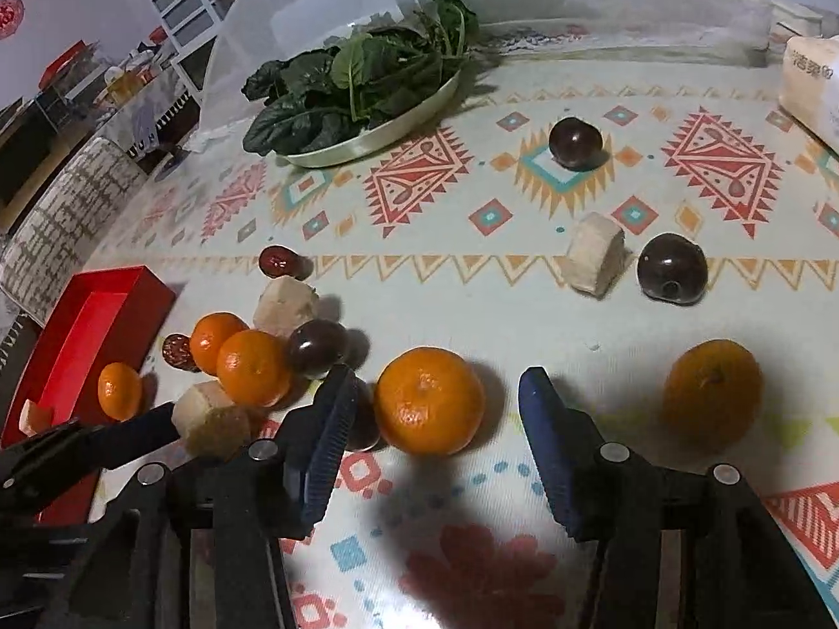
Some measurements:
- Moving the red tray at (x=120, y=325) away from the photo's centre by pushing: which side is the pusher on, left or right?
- Right
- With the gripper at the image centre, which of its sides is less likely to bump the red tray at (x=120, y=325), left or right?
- Right
